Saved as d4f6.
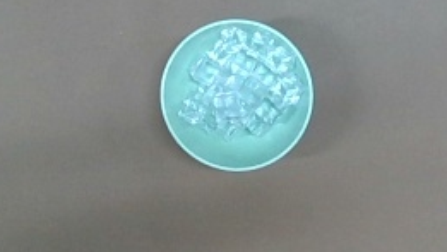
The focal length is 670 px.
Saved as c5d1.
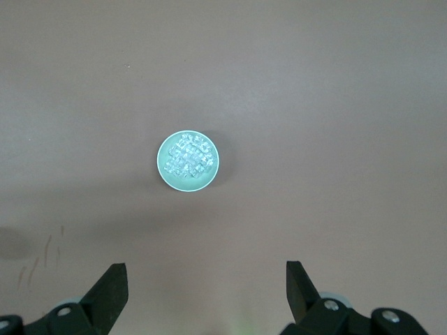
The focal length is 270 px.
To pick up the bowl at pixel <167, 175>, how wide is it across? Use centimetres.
13.8 cm
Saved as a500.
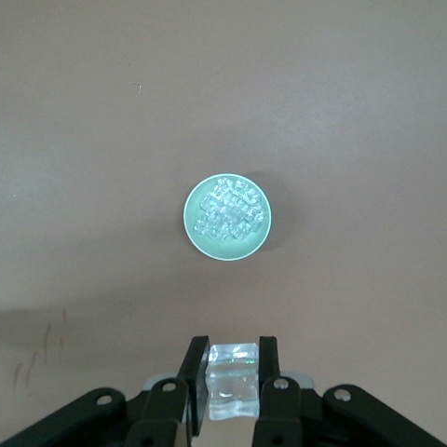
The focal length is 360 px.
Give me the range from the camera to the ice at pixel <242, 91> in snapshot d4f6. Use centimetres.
61.0 cm
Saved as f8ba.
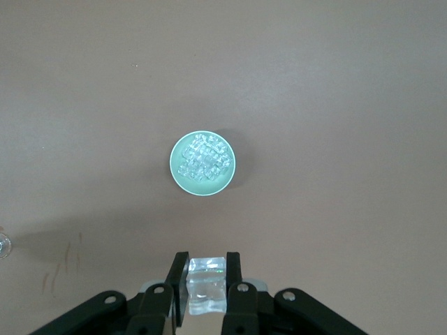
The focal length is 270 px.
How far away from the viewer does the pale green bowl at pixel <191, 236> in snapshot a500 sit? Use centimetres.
56.4 cm
